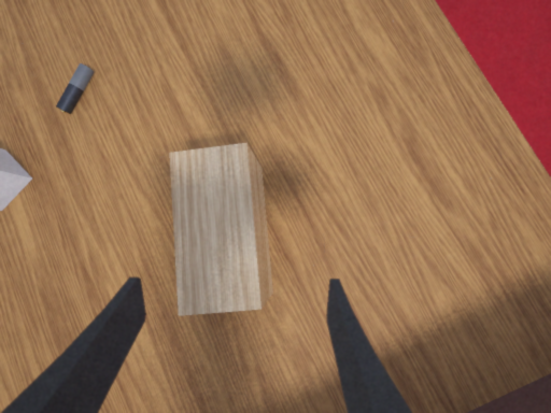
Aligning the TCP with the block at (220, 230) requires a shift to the left.
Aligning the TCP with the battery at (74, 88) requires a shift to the left.
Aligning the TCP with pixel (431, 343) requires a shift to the right.
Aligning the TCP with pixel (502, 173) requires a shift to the right.
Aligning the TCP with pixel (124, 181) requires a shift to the left.
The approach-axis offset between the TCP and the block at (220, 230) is 12.0 cm.
